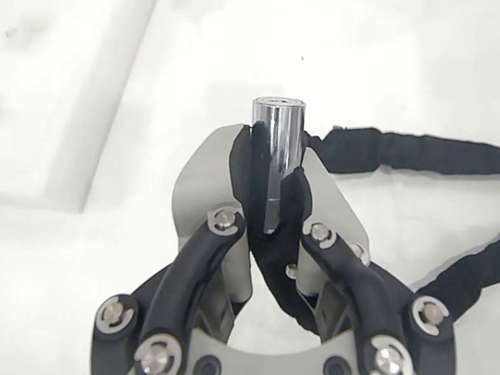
Would carrying the white foam tray seen at x=5, y=108 to the cylinder move it farther from the camera or closer to the camera?
1: farther 2: closer
Answer: 2: closer
Does the cylinder exceed the width that fits between gripper fingers opened to 0.04 m?
1: Yes 2: No
Answer: 2: No
Which way should someone move the white foam tray seen at x=5, y=108 so it appears centred left-to-right in the photo, with the camera unchanged?
1: right 2: left
Answer: 1: right
relative to the white foam tray seen at x=5, y=108, is the cylinder left or right in the picture?
1: left 2: right
Answer: 2: right
